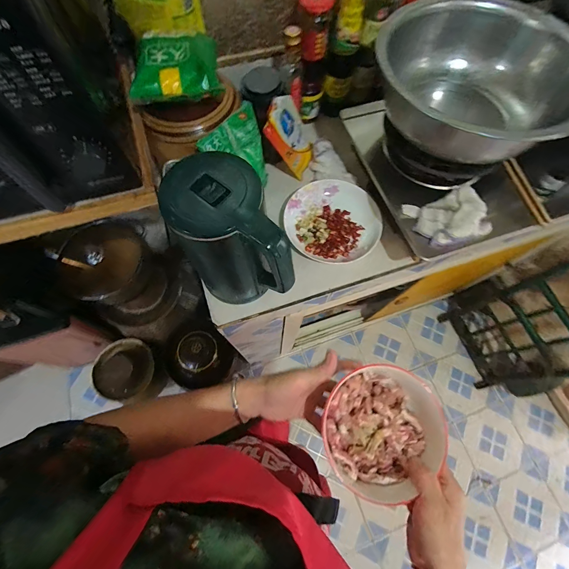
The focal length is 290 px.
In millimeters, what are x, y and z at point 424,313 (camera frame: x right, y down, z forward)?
(658, 134, 1378)

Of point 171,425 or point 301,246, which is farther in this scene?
point 301,246

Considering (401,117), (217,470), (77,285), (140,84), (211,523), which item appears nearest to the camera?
(211,523)

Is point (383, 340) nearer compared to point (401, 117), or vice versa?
point (401, 117)

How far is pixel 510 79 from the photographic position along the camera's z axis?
0.510m

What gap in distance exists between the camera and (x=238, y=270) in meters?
0.488

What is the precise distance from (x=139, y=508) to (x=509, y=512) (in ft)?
4.957

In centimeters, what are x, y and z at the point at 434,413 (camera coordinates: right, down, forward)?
(18.8, 16.1, 36.8)

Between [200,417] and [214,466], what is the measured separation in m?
0.111

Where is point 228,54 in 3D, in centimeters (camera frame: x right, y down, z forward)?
(-11.6, -47.9, 61.3)

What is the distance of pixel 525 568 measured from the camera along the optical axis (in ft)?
3.513

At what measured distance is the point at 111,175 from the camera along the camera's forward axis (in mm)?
406

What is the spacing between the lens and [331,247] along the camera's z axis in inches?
24.30

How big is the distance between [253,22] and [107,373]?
1118mm

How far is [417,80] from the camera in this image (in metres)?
0.556

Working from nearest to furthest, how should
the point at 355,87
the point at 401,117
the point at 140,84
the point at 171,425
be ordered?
the point at 171,425
the point at 140,84
the point at 401,117
the point at 355,87

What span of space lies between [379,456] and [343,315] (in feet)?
3.276

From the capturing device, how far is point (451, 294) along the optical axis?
4.438ft

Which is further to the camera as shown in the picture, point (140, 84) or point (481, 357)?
point (481, 357)

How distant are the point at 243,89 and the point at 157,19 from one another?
0.570 feet

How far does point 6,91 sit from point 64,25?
0.283 feet

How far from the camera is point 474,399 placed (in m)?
1.267

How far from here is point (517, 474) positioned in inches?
46.02
